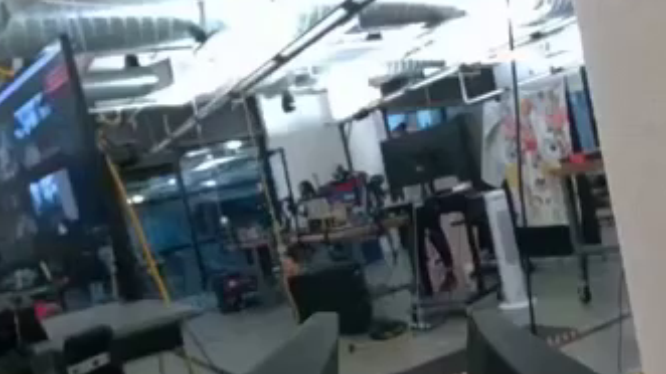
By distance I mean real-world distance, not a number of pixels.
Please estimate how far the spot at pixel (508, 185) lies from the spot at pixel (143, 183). around 2.84 m
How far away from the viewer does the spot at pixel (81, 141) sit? around 1.13 m
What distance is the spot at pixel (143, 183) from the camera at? around 5.19 m
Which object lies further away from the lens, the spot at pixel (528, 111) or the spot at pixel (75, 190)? the spot at pixel (528, 111)
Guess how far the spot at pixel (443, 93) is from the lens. around 5.17 m
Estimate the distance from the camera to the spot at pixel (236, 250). around 5.26 m
